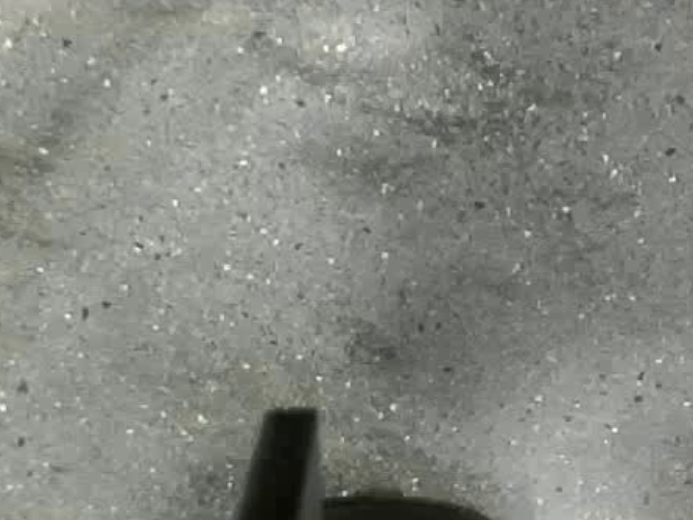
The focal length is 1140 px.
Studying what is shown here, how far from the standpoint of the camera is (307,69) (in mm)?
441

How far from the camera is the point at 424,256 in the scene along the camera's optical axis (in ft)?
1.555

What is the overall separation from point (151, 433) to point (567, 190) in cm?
20.6

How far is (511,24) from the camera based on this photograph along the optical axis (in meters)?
0.438

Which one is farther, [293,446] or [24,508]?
[24,508]

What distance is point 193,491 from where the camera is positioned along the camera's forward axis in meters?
0.511

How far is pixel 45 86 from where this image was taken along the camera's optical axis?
43.8 centimetres

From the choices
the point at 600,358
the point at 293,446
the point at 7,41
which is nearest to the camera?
the point at 293,446

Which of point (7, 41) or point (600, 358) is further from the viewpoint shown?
point (600, 358)

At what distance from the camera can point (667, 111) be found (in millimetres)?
455

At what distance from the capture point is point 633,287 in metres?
0.486

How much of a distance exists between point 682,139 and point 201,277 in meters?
0.204

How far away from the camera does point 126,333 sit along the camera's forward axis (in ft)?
1.571

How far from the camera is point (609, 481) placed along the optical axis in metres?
0.526

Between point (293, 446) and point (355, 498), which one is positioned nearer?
point (293, 446)

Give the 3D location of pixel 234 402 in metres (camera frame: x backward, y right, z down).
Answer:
(-0.495, -0.048, 0.062)

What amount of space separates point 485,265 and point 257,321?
98 millimetres

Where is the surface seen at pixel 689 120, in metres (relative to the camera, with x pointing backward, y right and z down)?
(-0.456, 0.138, -0.056)

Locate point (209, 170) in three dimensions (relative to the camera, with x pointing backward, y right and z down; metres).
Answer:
(-0.454, -0.053, -0.035)

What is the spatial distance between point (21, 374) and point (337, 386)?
0.434ft

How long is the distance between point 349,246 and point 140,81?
4.11 inches

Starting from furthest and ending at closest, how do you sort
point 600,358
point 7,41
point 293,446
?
point 600,358, point 7,41, point 293,446

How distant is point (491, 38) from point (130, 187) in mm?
152
